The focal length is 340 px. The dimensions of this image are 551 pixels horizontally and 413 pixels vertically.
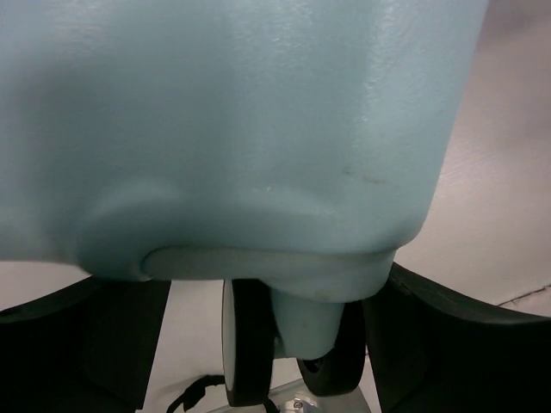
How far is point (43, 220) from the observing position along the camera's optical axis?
0.235 ft

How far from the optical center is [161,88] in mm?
62

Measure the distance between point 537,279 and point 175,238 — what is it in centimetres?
41.7

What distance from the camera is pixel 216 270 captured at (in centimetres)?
8.4

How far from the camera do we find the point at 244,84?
0.205ft

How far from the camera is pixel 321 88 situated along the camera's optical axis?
0.211 ft

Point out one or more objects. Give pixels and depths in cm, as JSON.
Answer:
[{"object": "wheel", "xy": [244, 343], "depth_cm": 10.6}]

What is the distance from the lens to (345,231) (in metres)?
0.076

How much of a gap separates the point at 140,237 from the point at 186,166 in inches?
0.81

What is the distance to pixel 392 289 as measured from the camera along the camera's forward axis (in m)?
0.101

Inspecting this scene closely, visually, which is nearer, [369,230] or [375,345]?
[369,230]

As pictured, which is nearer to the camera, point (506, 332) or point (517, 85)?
point (506, 332)

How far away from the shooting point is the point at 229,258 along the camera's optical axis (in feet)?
0.267

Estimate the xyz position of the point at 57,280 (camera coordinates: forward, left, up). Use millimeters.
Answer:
(336, 226, -77)

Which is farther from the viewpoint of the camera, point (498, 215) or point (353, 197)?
point (498, 215)

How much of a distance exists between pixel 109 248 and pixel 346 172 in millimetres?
55

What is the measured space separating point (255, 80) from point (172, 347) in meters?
0.367

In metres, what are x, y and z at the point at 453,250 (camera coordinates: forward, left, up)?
(0.344, -0.178, -0.047)
